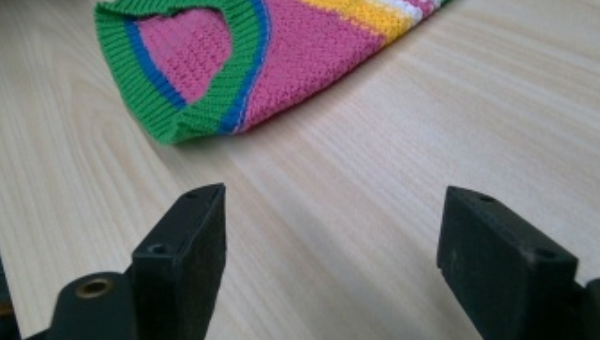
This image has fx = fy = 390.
Check which of the spot at (316, 127) and the spot at (124, 301) is farther from the camera. Answer: The spot at (316, 127).
Give me the depth of the spot at (448, 221). Answer: 9.2 cm.
How long would a straight line from the spot at (307, 219) to the spot at (230, 226) be? Answer: 3.0 cm.
